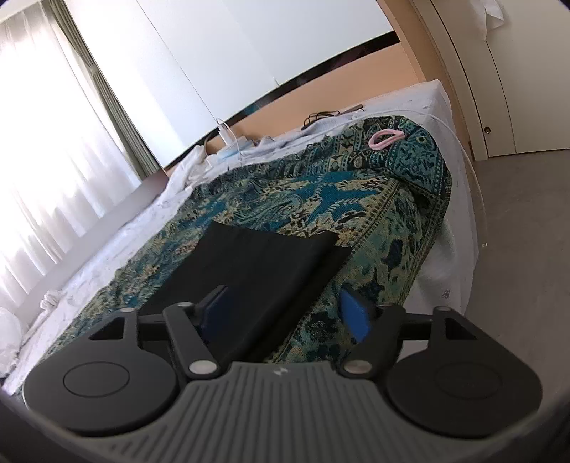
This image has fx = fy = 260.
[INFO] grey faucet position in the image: Not found.
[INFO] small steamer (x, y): Not in the image.
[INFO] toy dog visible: No.
[INFO] pants (x, y): (257, 256)
